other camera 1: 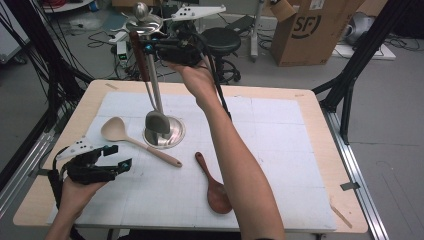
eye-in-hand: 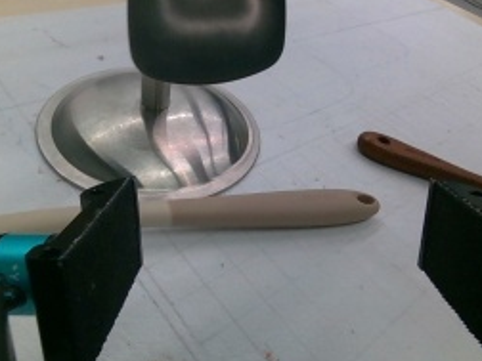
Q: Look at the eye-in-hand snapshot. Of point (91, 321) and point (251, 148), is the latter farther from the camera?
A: Yes
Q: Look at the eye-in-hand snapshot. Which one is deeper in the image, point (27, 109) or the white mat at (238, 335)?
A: point (27, 109)
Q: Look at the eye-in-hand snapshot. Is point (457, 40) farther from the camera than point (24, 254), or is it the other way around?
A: point (457, 40)
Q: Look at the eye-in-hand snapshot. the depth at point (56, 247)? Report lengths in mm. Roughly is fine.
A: 70
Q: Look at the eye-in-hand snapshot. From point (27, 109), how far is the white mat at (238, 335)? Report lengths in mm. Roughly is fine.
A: 205
